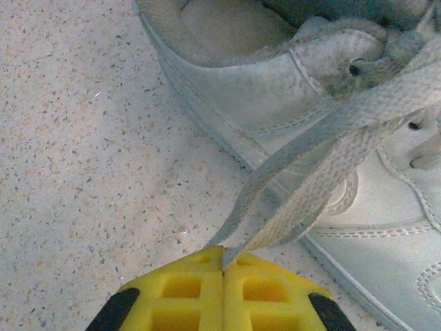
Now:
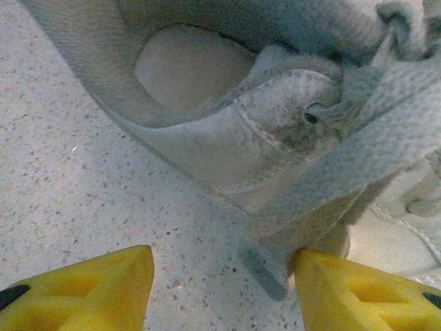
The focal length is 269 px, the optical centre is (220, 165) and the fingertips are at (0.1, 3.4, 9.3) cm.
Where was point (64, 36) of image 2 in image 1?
out of view
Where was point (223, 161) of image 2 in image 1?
[265, 104]
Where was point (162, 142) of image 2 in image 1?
[213, 82]
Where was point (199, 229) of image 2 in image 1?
[209, 184]
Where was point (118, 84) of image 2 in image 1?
[177, 26]
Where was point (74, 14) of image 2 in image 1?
out of view
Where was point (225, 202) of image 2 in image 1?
[252, 146]
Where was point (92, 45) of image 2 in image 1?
out of view
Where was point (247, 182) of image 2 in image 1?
[282, 126]
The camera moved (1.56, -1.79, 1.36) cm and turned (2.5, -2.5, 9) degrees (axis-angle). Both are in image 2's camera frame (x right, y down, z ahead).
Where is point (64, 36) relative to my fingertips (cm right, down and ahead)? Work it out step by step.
In image 1: out of view, so can't triangulate
Depth: about 8.1 cm
Right of the camera = (x - centre x) * depth / focal length = (64 - 220) * 8.1 / 269 = -4.7 cm
Down from the camera = (y - centre y) * depth / focal length = (36 - 165) * 8.1 / 269 = -3.9 cm
From the fingertips = (right, down, depth) - fingertips = (-4.7, -3.9, 8.1) - (0.1, 3.4, 9.3) = (-4.8, -7.3, -1.2) cm
Between the fingers? no
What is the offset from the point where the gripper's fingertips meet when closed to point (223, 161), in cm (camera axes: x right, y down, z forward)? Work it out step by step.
In image 1: (265, 104)
Lens distortion: small
With the camera's turn undone = (265, 104) rotated by (-2.5, 2.5, -9) degrees = (267, 109)
Disparity in y = 109 - 161 = -52 px
Pixels from centre = 109 - 165 = -56 px
Depth = (focal length * move down - pixels from centre * move ahead) / disparity = (269 * (-1.79) - (-56) * 1.36) / (-52) = (-481.51 - (-76.16)) / (-52) = -405.35 / (-52) = 7.8 cm
Right of the camera = (x - centre x) * depth / focal length = (223 - 220) * 7.8 / 269 = 0.1 cm
Down from the camera = (y - centre y) * depth / focal length = (161 - 165) * 7.8 / 269 = -0.1 cm
From the fingertips = (right, down, depth) - fingertips = (0.1, -0.1, 7.8) - (0.1, 3.4, 9.3) = (0.0, -3.5, -1.5) cm
Between the fingers? no
